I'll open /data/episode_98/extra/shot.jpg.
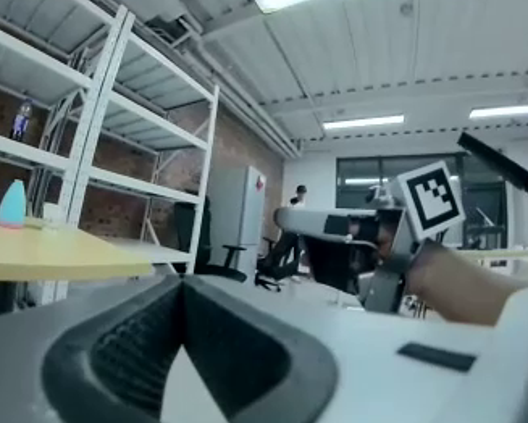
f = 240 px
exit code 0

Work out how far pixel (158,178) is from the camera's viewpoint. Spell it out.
Two hundred fifteen centimetres

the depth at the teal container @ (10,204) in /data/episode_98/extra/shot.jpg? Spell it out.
Forty-five centimetres

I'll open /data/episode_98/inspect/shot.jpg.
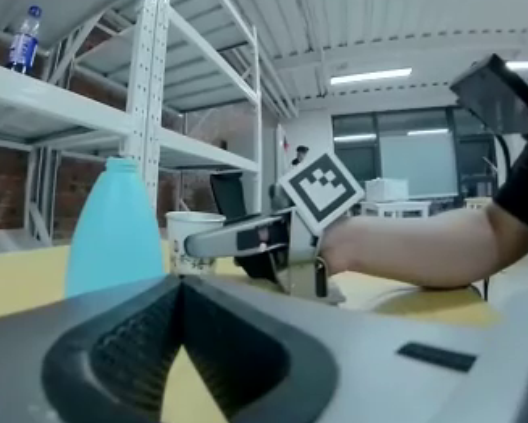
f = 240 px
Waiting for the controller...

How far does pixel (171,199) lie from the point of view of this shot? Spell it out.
One hundred sixty-six centimetres

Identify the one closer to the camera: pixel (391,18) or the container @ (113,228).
The container @ (113,228)

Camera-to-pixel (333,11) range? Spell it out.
Two hundred twenty-eight centimetres

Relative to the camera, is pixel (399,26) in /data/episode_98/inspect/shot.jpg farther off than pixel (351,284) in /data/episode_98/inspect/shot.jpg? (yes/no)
Yes

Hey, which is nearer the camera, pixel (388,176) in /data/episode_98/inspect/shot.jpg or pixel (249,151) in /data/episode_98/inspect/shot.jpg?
Pixel (249,151) in /data/episode_98/inspect/shot.jpg

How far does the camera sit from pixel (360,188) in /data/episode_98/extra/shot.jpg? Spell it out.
Five hundred twenty-one centimetres

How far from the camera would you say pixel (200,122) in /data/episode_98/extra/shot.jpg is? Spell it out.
Two hundred seventy centimetres

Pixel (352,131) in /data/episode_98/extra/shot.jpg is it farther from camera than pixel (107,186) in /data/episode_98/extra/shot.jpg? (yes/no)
Yes

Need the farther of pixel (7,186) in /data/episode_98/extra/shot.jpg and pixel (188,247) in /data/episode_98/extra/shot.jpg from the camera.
Pixel (188,247) in /data/episode_98/extra/shot.jpg

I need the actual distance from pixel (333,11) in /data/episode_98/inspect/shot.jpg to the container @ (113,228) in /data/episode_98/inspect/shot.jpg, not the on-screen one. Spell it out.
Three hundred twenty-three centimetres

